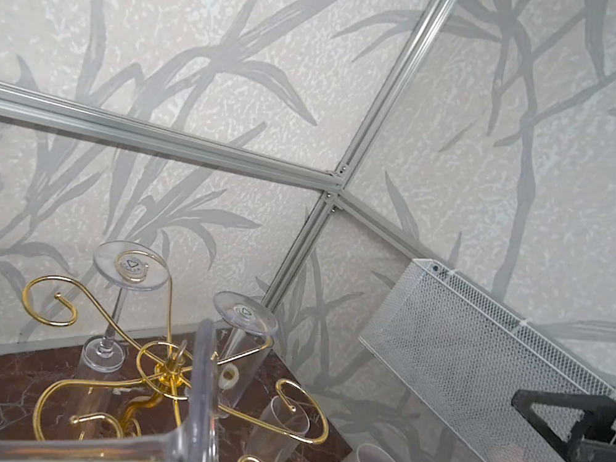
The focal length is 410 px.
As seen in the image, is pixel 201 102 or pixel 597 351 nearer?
pixel 201 102

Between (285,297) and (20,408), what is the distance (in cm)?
68.3

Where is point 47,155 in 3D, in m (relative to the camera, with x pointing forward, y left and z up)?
(0.508, 0.357, 0.100)

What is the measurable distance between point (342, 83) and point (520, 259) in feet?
1.40

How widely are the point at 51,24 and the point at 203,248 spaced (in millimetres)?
480

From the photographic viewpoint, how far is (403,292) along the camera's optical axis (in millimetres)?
821

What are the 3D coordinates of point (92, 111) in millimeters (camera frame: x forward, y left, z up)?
(494, 278, 146)

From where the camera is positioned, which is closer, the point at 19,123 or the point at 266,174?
the point at 19,123

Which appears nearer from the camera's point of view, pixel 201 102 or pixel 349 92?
pixel 201 102

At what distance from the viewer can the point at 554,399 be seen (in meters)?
0.43

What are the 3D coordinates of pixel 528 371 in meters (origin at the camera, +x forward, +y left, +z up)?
(0.771, -0.337, -0.214)

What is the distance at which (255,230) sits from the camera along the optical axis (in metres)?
0.92

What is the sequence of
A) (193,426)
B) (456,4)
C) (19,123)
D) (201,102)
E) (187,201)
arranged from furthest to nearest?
(456,4) → (187,201) → (201,102) → (19,123) → (193,426)

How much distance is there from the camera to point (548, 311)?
791mm

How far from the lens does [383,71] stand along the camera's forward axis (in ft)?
3.03

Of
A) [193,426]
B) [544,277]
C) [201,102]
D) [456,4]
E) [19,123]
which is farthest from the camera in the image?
[456,4]

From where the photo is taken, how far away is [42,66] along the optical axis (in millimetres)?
453

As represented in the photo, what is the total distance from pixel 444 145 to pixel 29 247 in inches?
30.47

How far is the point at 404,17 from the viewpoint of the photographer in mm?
881

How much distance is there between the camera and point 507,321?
0.80 m

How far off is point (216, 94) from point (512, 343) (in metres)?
0.62

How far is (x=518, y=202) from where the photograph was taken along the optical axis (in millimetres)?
828

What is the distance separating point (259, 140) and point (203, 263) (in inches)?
10.57
